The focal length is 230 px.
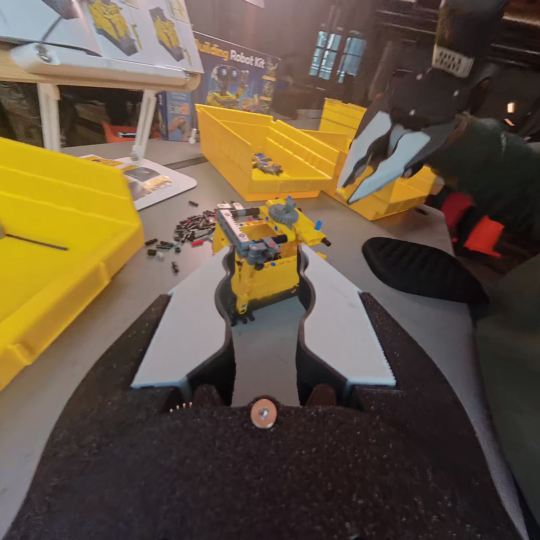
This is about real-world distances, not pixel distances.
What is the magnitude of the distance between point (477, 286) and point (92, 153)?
28.70 inches

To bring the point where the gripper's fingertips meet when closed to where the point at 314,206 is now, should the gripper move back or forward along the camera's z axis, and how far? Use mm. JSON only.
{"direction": "forward", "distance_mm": 341}

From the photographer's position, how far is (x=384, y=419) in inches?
2.16

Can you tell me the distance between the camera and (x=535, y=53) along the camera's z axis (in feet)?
11.635

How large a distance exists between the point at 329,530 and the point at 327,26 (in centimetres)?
436.7

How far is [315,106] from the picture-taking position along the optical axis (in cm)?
139.5

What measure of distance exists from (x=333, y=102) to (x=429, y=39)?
16.531ft

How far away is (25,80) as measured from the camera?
8.21 inches

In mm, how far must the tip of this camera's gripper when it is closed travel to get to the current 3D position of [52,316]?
156

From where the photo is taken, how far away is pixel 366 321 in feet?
0.268

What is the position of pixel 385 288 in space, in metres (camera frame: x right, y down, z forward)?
(0.168, 0.027, 0.329)

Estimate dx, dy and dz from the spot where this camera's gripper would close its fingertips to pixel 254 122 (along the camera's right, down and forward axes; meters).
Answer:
(-0.041, -0.381, 0.456)

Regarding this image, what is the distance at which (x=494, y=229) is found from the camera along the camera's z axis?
1.808 meters

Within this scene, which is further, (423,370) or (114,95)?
(114,95)

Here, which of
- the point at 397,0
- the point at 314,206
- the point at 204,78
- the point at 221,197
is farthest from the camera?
the point at 397,0

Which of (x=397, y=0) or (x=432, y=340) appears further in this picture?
(x=397, y=0)

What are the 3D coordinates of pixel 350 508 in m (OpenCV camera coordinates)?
(0.014, 0.042, 0.039)

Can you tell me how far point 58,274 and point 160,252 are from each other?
0.313ft

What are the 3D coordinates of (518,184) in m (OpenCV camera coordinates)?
(0.342, -0.118, 0.312)

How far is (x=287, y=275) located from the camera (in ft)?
0.722

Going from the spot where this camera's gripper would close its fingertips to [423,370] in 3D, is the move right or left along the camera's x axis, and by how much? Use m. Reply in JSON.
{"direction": "right", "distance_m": 0.044}

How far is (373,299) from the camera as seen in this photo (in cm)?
9.2

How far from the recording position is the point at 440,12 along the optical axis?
18.8 cm

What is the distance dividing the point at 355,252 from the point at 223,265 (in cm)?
32.5

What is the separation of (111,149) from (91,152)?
0.138 feet

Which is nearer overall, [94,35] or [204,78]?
[94,35]

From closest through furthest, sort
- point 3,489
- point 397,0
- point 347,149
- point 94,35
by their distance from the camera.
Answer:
point 3,489
point 94,35
point 347,149
point 397,0
